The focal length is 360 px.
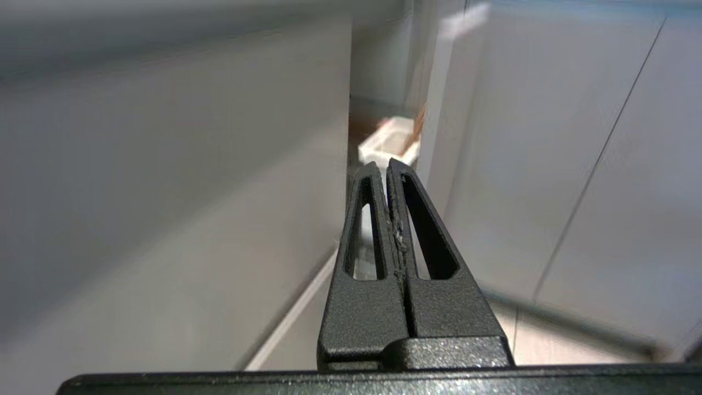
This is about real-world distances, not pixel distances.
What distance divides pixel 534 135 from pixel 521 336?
21.41 inches

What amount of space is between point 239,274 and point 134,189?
153 millimetres

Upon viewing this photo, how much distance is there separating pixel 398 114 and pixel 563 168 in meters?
0.36

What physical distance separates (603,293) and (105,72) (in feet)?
3.29

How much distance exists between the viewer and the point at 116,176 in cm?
20.0

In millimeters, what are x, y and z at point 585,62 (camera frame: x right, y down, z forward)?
(425, -248, 618)

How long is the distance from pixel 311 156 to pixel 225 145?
144 millimetres

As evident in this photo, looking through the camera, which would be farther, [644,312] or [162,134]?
[644,312]

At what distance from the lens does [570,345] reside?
91.6 cm

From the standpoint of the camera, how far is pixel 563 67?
2.085ft

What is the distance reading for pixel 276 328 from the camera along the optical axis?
0.46m

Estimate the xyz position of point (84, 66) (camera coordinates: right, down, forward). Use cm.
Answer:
(-12.6, -6.5, 17.1)

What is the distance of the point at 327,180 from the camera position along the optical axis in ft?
1.54

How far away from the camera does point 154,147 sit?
21.6 cm

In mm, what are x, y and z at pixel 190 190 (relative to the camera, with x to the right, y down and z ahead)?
(-110, -9, 251)

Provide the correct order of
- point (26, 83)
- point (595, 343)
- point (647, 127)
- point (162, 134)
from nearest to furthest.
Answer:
1. point (26, 83)
2. point (162, 134)
3. point (647, 127)
4. point (595, 343)

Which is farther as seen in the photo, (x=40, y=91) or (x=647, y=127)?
(x=647, y=127)

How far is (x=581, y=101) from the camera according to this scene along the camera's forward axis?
0.65m

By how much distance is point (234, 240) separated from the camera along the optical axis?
12.57 inches

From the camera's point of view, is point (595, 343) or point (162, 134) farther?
point (595, 343)

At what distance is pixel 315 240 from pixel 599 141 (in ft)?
1.92

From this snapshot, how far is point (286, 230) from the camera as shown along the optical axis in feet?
1.32

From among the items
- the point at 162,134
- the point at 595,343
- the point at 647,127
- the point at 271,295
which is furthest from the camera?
the point at 595,343
